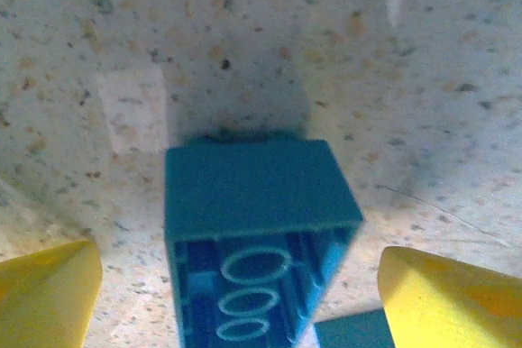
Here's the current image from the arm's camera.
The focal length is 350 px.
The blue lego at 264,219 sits 43 millimetres from the gripper's fingertips.
